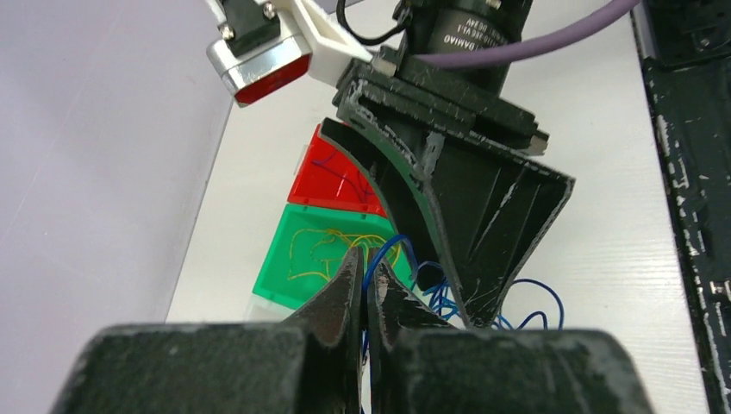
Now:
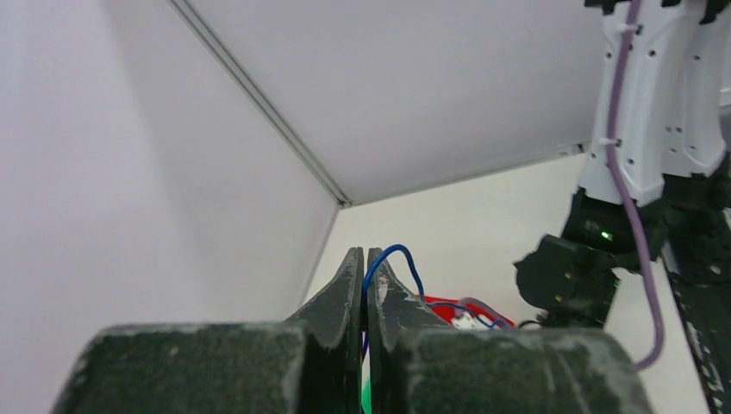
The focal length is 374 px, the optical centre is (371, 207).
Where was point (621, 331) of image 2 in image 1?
[579, 138]
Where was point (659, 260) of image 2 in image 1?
[632, 43]
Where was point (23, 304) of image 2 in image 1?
out of view
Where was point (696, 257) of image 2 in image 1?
[682, 32]
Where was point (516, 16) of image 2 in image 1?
out of view
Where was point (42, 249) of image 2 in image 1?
out of view
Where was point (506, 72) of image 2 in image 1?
out of view
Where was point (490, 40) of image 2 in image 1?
out of view
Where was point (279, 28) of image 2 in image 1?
out of view
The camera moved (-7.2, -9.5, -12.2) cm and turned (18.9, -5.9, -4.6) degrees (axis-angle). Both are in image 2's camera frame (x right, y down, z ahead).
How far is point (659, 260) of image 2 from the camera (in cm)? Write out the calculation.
Same point in image 1: (632, 43)
Lens distortion: small
Without the rotation = (632, 43) rotated by (-18.9, 5.9, 4.6) degrees = (678, 191)
Shift in y = 191 - 260 = -69 px
Pixels from centre = 191 - 207 = -16 px
Depth = (focal length · move down - pixels from centre · move ahead) / shift = (374 · (-9.5) - (-16) · (-12.2)) / (-69) = (-3553 - 195.2) / (-69) = -3748.2 / (-69) = 54.3 cm
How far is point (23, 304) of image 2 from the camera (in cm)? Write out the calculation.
Same point in image 1: out of view, so can't triangulate
Depth by eye ≈ 50.4 cm
